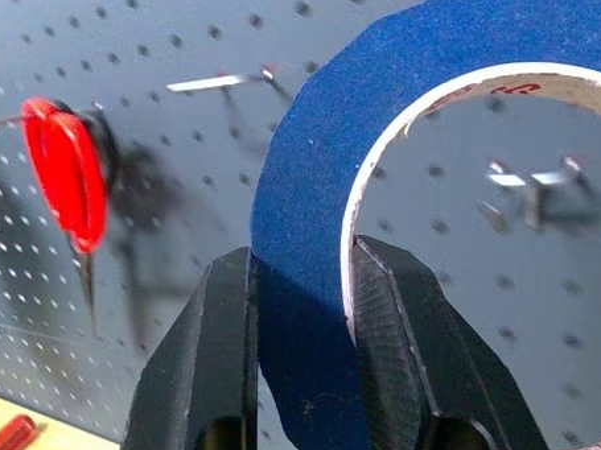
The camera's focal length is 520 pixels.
Pixel (449, 350) lies at roughly 0.069 metres from the camera.
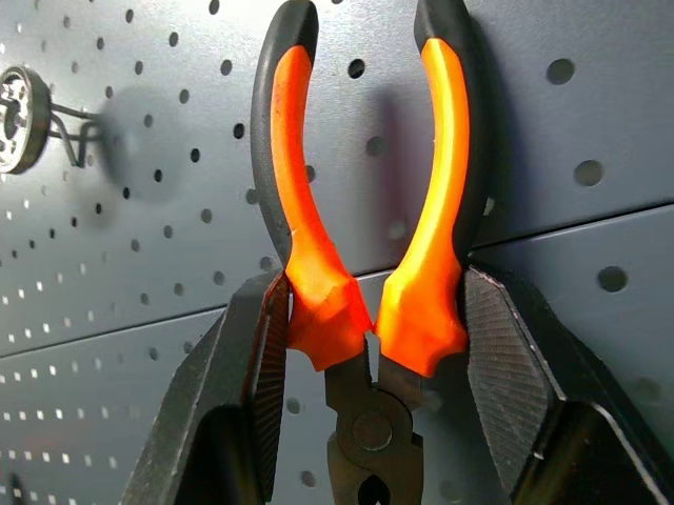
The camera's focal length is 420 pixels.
The pliers at (323, 276) lies at roughly 0.089 metres from the camera.
